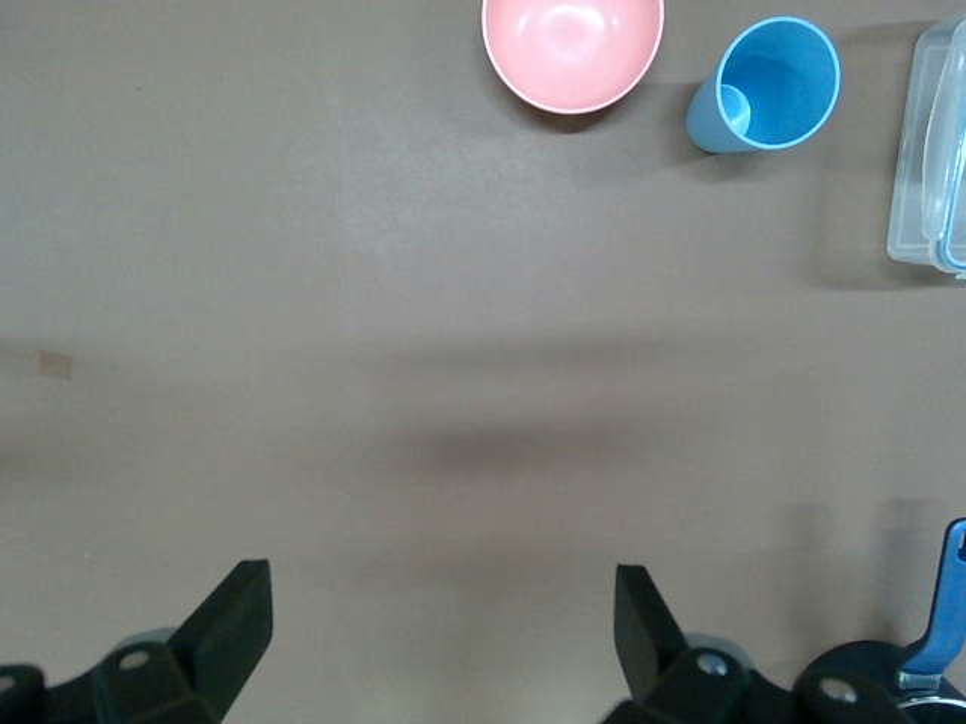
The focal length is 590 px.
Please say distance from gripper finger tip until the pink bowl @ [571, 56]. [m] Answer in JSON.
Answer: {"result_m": 0.447}
